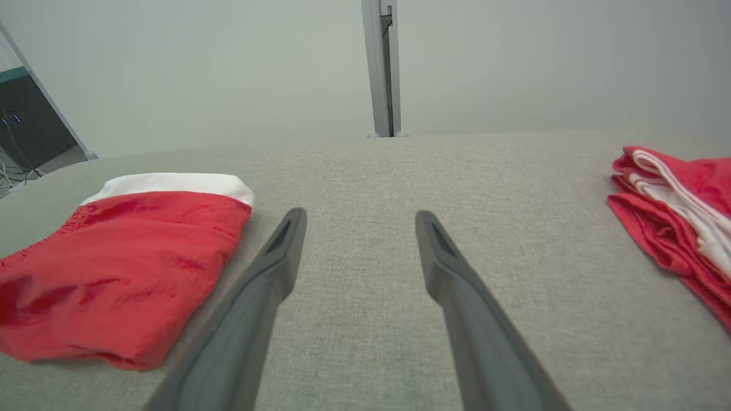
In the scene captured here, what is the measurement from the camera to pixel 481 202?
0.237m

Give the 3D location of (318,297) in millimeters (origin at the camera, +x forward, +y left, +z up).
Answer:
(178, 29, -61)

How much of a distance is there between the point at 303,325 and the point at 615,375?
161mm

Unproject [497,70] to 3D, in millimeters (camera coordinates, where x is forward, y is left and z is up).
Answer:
(560, -269, 266)

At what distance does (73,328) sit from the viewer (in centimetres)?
14.3

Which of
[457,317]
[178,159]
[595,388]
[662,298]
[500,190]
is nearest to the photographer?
[457,317]

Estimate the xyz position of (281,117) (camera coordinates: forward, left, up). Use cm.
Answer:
(70.1, 20.6, 21.1)

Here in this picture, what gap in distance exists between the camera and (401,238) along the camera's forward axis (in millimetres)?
212

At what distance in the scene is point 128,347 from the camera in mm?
137

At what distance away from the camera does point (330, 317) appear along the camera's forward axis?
0.547ft

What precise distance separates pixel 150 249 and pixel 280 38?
0.573 metres

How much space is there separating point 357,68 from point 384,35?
0.086 metres

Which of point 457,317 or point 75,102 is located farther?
point 75,102

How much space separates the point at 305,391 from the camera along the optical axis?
13.9 cm

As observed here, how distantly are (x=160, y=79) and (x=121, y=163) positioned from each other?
1.178 feet

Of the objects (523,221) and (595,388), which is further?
(523,221)

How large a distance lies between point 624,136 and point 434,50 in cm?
37.0

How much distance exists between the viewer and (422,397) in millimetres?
131

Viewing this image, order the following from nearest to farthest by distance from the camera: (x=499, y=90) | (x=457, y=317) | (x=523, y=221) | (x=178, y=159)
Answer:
(x=457, y=317), (x=523, y=221), (x=178, y=159), (x=499, y=90)

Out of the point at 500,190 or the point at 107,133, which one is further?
the point at 107,133

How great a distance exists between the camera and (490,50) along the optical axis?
1.781ft

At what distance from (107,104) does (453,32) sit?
929 millimetres

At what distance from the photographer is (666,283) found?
0.159m
